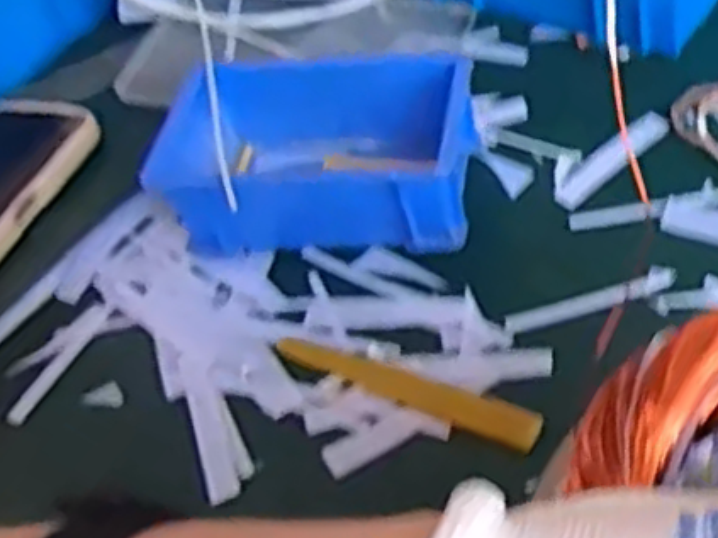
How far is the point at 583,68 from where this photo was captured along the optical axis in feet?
1.939

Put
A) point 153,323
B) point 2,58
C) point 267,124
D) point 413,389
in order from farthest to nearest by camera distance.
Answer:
1. point 2,58
2. point 267,124
3. point 153,323
4. point 413,389

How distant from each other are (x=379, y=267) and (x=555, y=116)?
143 millimetres

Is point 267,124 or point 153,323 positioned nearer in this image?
point 153,323

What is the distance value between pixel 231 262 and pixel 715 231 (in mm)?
243

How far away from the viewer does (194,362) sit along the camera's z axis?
0.501 meters

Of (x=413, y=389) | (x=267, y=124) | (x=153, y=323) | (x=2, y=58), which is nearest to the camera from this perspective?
(x=413, y=389)

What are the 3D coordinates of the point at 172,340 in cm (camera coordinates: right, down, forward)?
(-8.2, 3.4, 51.5)

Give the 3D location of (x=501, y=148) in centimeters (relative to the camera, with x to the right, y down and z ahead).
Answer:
(7.9, -6.6, 56.0)

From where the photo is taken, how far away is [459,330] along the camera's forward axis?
475mm

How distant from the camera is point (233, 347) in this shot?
0.501 meters

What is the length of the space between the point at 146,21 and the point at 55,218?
158 mm

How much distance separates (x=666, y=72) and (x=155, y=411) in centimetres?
32.6

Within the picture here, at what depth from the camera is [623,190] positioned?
20.33 inches

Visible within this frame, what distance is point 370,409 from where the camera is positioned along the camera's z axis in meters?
0.453

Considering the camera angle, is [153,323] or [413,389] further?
[153,323]

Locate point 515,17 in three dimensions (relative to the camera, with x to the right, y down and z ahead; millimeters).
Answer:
(96, -154, 626)

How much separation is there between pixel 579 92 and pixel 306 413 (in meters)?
0.246

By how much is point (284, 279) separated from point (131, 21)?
240mm

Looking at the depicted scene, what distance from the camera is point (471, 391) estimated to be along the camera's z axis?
0.453 meters

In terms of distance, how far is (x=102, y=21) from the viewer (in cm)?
70.3

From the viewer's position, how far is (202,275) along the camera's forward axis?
54.9 cm
